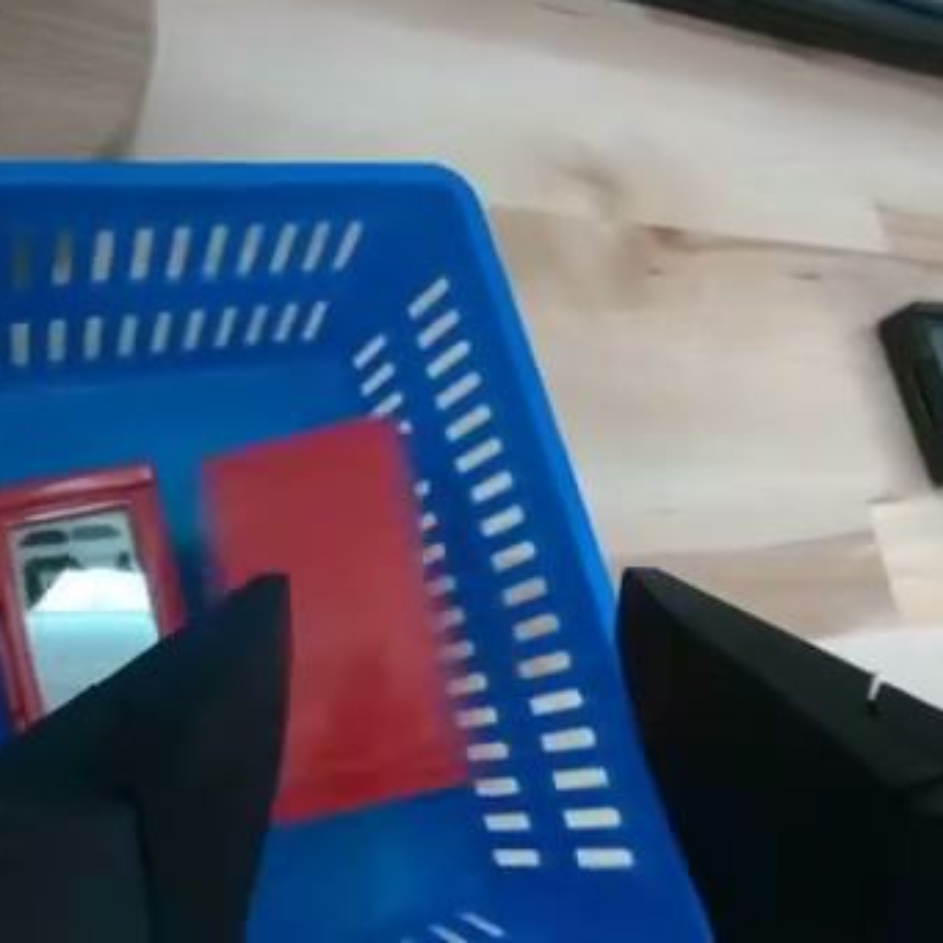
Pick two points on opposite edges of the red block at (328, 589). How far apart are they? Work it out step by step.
Actual size ≈ 6.8 cm
Edges: (295, 437), (376, 804)
Apparent size = √((376 − 295)² + (804 − 437)²) = 376 px
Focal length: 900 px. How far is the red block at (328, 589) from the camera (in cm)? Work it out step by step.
Depth = focal length × actual size ÷ apparent size = 900 × 6.8 ÷ 376 = 16.3 cm
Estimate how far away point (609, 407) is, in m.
0.253
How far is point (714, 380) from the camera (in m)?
0.272
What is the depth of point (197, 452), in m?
0.200
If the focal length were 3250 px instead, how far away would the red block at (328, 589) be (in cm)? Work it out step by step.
Depth = focal length × actual size ÷ apparent size = 3250 × 6.8 ÷ 376 = 58.8 cm
